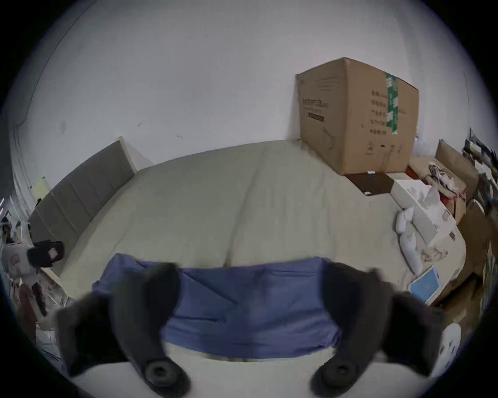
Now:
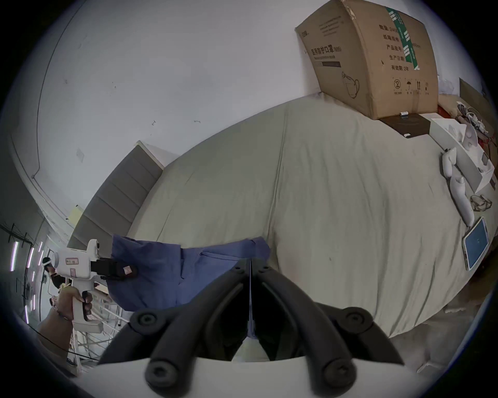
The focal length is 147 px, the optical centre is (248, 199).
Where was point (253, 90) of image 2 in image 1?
[240, 123]
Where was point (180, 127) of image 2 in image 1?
[163, 137]
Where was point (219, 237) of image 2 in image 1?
[178, 257]
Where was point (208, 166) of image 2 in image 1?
[179, 185]
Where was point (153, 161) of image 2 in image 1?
[127, 162]
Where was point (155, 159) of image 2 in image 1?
[130, 160]
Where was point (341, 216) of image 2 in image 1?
[289, 258]
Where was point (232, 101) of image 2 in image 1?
[218, 127]
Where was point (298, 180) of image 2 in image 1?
[258, 220]
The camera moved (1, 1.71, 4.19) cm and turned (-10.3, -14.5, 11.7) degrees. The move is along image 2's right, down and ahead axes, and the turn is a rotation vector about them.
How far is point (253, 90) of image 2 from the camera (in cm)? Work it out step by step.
Match in image 1: (240, 123)
Lens distortion: too large to triangulate
Estimated depth ≈ 82.1 cm
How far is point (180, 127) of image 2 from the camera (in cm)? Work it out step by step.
Match in image 1: (163, 137)
Lens distortion: too large to triangulate
Estimated depth ≈ 101.2 cm
